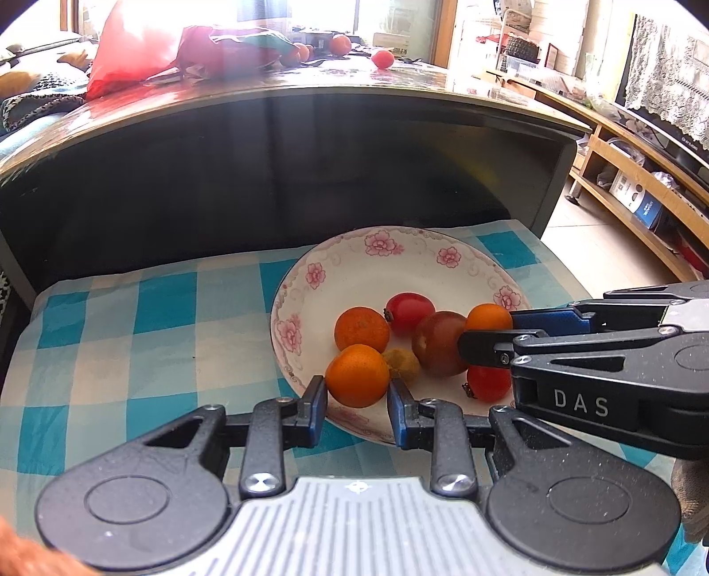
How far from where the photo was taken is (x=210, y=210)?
0.793 feet

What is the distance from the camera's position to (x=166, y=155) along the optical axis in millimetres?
192

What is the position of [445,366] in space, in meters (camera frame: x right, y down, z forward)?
(0.050, 0.034, 0.184)

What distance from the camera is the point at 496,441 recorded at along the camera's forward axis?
0.085 meters

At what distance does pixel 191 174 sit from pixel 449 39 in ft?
8.862

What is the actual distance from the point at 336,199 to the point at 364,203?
0.027m

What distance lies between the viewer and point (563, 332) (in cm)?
14.7

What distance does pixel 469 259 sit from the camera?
255mm

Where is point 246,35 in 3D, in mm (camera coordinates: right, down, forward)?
(-97, -236, 202)

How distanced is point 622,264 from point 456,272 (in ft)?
3.295

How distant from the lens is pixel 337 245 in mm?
254

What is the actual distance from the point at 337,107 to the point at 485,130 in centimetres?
14.3

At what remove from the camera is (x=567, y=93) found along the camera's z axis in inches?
38.69

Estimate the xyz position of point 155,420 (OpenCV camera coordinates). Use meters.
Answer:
(-0.131, 0.073, 0.176)

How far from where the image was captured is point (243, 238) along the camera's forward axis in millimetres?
273

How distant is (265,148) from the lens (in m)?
0.217

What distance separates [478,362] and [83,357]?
0.918 ft

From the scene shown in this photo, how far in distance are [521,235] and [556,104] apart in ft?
4.283

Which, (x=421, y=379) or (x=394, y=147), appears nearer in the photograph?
(x=421, y=379)

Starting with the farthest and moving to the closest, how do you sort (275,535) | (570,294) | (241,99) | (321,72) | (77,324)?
(570,294) > (321,72) > (77,324) > (241,99) > (275,535)

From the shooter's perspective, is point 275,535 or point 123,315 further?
point 123,315

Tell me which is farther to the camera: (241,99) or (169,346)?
(169,346)

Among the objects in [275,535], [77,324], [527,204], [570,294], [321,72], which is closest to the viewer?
[275,535]
